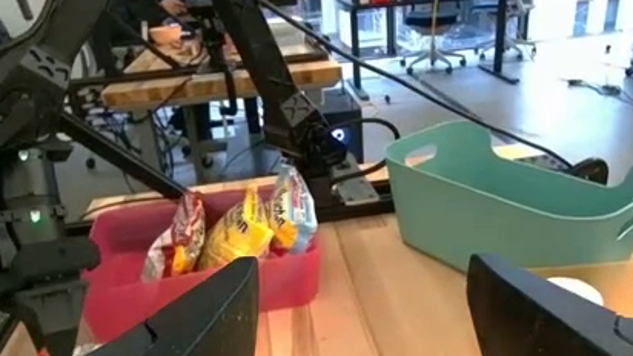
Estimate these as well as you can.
Query: The spot at pixel (501, 80) or the spot at pixel (352, 295), farther from camera? Reply in plain English.
Result: The spot at pixel (501, 80) is further away.
Query: Camera-to-spot at pixel (54, 132) range in centimeters? Reply in plain English.
Result: The depth is 47.4 cm.
Query: Please identify which of the spot at pixel (564, 146) and the spot at pixel (346, 255) is nearest the camera. Reply in plain English.
Result: The closer one is the spot at pixel (346, 255).
